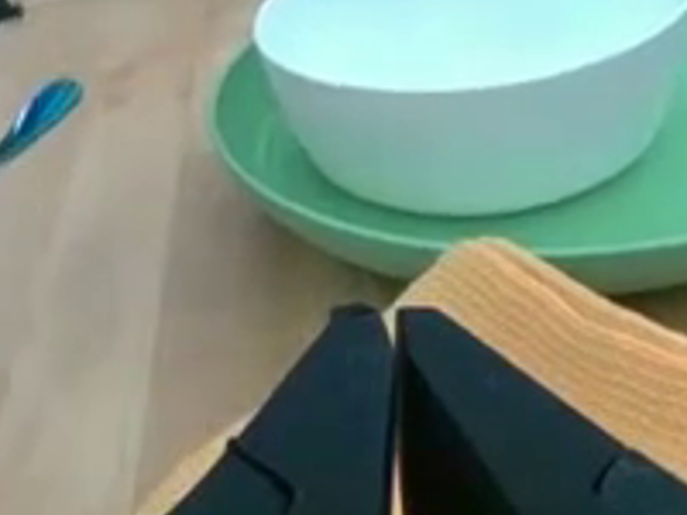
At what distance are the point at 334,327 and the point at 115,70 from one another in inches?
18.62

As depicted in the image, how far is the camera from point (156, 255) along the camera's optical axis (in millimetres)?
405

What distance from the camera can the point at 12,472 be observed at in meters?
0.317

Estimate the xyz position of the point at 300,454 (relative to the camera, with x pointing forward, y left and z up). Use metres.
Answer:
(0.075, 0.003, -0.013)

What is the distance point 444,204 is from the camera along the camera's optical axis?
37.3 centimetres

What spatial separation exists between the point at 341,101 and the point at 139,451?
0.124 m

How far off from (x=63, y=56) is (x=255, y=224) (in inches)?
8.67

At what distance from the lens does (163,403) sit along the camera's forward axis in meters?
0.336

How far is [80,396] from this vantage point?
13.46 inches

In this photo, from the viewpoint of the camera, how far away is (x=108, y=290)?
38.9 centimetres

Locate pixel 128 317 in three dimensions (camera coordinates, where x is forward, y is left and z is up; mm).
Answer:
(374, 73, -20)

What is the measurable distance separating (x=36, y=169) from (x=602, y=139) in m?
0.241

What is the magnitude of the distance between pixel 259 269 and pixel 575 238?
0.353 feet

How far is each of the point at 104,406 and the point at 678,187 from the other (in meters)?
0.204

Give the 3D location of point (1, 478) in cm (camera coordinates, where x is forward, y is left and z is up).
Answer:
(31.6, 9.7, -6.2)

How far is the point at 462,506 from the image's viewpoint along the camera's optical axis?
0.263 ft

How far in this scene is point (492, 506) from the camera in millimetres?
73

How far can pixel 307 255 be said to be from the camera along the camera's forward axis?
1.293 ft
